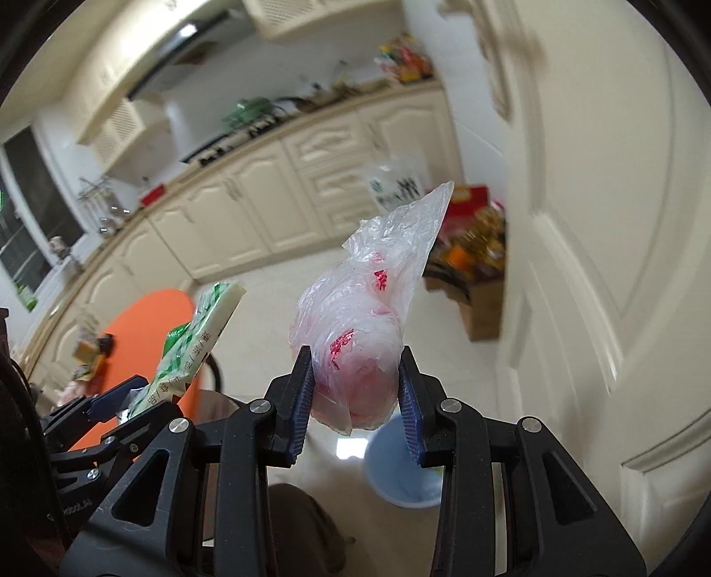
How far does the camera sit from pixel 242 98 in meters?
1.474

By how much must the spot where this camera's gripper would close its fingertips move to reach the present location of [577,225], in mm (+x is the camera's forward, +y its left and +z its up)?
(73, -227, 99)

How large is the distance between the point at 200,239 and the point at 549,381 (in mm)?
1980

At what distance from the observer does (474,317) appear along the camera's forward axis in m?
0.851

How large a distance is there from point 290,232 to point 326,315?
1566mm

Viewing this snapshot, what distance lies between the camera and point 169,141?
5.431ft

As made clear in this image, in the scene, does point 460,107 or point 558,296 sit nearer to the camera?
point 558,296

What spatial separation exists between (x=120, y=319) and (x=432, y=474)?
892mm

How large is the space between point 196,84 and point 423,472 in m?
2.520

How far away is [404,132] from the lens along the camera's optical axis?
1.142 meters

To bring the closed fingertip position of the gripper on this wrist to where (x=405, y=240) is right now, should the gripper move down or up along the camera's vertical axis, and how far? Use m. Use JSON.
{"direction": "up", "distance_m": 0.064}

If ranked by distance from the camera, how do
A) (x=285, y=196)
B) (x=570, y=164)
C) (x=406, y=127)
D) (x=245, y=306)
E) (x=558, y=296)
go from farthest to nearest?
(x=245, y=306) > (x=285, y=196) > (x=406, y=127) > (x=558, y=296) > (x=570, y=164)

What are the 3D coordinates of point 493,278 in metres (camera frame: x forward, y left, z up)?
(0.753, -0.429, 0.025)

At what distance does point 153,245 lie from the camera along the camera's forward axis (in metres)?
1.617

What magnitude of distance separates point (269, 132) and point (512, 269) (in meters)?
1.280

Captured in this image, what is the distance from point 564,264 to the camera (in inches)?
9.44

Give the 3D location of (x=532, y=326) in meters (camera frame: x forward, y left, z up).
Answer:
(0.395, -0.311, -0.067)

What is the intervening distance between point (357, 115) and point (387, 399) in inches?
51.92

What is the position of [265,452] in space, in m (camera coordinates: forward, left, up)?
(0.063, 0.024, -0.046)

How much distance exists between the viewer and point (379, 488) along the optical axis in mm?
497

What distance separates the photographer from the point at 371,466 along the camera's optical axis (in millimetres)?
546

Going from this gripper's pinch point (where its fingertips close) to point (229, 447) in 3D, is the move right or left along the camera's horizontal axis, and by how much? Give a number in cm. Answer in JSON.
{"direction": "left", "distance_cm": 3.3}

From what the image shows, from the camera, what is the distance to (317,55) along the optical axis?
1.268 meters

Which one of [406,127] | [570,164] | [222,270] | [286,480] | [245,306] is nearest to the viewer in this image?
[570,164]

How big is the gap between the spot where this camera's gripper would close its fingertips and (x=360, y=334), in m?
0.025

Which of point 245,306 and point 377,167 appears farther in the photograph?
point 245,306

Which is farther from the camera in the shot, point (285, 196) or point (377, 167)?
point (285, 196)
